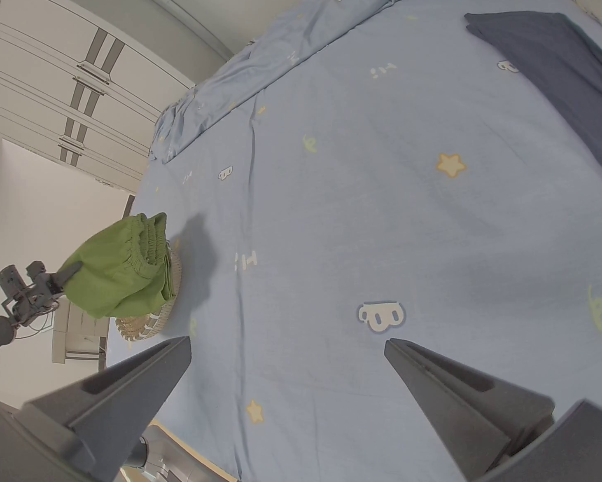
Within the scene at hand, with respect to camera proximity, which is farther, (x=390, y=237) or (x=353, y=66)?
(x=353, y=66)

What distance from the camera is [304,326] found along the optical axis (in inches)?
10.49

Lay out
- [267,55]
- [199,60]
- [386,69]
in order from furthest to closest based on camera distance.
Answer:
[199,60] → [267,55] → [386,69]

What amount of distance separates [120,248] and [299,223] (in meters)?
0.37

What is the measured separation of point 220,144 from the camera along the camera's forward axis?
1.813 feet

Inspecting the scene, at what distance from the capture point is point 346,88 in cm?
35.1

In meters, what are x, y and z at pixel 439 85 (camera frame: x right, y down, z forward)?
(0.220, -0.239, 0.252)

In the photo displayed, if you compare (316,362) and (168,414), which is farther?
(168,414)

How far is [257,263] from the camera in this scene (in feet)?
1.12

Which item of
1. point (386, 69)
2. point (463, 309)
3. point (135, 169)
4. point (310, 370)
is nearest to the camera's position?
point (463, 309)

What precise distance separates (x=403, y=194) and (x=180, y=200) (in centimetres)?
60.9

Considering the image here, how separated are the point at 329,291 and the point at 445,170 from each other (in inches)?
8.17

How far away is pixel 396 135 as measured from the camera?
0.896 feet

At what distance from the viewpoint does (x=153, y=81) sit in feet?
2.85

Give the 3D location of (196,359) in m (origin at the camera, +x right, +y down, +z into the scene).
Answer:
(-0.201, 0.234, 0.354)

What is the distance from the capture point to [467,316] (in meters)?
0.17

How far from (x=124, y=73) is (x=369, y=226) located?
1.51 meters

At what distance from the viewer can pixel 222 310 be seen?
35.3cm

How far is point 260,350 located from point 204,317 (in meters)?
0.15

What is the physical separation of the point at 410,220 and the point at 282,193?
209 mm

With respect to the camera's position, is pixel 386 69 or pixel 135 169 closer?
pixel 386 69

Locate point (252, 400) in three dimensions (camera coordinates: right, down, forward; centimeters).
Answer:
(-6.9, 23.9, 26.8)

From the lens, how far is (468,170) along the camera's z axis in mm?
210
